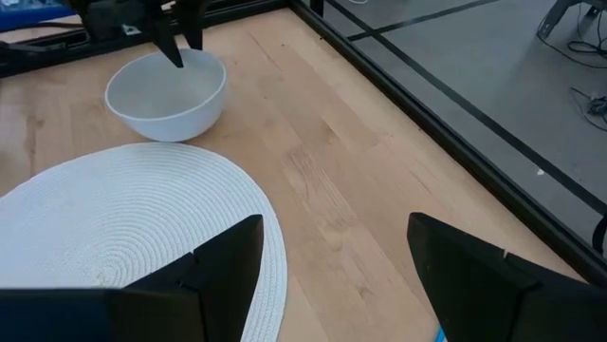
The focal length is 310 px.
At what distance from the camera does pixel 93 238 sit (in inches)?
12.91

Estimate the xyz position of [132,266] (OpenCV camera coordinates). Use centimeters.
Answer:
(-17.4, 9.5, 30.9)

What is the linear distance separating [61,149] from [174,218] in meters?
0.213

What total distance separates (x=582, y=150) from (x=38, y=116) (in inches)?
80.21

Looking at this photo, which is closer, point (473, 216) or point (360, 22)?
point (473, 216)

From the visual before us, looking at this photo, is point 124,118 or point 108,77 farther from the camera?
point 108,77

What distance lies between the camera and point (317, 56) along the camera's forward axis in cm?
53.9

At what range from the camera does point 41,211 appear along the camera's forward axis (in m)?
0.350

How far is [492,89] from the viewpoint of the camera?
1.791m

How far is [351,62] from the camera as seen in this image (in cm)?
52.1

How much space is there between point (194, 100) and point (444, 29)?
7.655 feet

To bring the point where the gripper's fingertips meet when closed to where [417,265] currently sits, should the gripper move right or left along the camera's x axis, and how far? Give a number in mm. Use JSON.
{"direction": "right", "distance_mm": 26}

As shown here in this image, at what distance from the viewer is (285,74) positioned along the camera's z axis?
50.7 centimetres

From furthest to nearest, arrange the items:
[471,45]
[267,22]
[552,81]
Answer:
[471,45], [552,81], [267,22]

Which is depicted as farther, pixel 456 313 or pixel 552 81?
pixel 552 81

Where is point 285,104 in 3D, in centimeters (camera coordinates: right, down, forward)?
(-2.7, -10.2, 46.2)

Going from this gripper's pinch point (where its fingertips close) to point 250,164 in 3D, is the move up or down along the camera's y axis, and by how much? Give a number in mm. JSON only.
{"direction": "up", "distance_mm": 29}

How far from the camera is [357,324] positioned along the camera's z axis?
0.275 meters

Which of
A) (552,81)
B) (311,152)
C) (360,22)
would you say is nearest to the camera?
(311,152)

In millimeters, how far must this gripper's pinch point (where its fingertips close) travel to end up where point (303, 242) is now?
224

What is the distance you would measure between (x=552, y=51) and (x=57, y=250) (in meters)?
2.709

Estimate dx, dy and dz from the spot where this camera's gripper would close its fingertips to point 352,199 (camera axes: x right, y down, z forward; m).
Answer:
(0.046, 0.013, 0.248)

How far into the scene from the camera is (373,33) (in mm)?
2214

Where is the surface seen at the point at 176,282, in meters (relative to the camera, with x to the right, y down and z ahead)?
(-0.025, 0.022, 0.060)

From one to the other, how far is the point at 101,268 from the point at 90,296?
1.109ft

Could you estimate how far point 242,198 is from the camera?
1.172 feet

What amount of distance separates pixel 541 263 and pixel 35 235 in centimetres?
53.3
